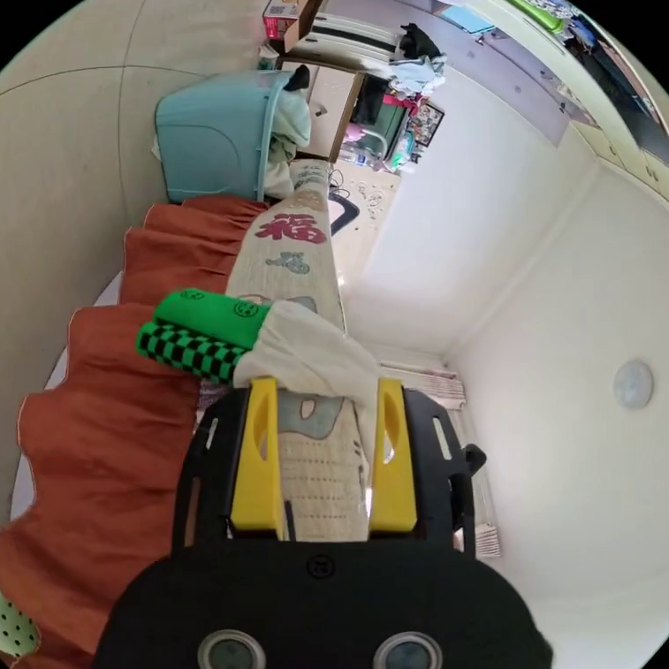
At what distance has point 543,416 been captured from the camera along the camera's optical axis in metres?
1.743

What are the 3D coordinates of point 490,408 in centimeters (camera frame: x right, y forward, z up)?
(180.2, 244.3, -79.3)

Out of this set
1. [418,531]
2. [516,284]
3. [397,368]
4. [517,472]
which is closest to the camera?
[418,531]

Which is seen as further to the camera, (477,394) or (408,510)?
(477,394)

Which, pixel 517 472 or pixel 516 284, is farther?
pixel 516 284

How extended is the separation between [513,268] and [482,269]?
36.7cm

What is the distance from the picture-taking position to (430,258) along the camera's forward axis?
2.351m

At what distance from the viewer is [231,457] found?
0.071 meters

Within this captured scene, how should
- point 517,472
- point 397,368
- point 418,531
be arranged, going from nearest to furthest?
point 418,531 < point 517,472 < point 397,368

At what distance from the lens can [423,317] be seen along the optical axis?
290.5 centimetres

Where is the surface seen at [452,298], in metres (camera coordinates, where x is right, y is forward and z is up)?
(1.331, 2.657, 0.440)

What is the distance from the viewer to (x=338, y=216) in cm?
141.1

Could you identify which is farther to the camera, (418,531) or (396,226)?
(396,226)

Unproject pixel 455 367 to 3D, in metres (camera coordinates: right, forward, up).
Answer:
(1.688, 3.203, -0.413)

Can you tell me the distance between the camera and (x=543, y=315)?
193.5 centimetres

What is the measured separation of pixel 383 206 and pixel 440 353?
2.203m

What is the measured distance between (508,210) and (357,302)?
73.08 inches

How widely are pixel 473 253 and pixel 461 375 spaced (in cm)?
160.5

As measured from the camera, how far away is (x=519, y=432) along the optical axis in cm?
196.3

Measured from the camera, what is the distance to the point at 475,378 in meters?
2.780

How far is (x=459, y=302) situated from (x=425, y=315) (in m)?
0.441

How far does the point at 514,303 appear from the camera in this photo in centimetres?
232.4

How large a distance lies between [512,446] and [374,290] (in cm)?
222.9
